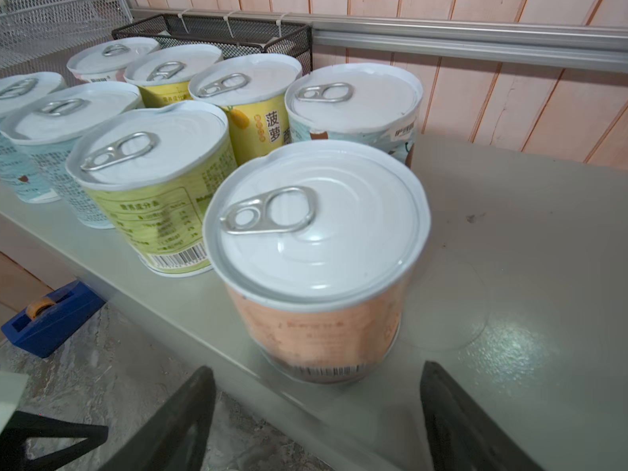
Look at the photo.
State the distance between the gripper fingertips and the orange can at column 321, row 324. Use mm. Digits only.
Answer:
33
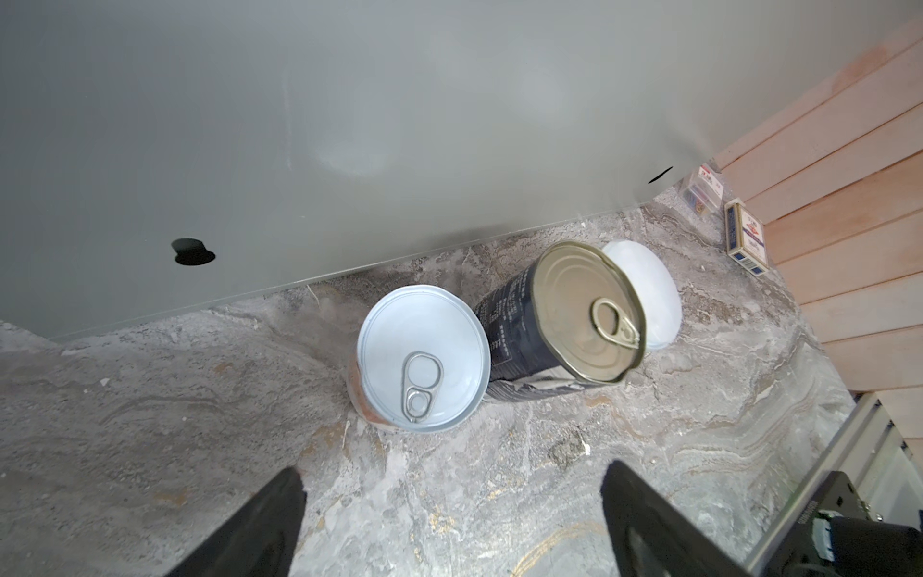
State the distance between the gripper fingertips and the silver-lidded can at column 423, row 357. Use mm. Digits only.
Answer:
84
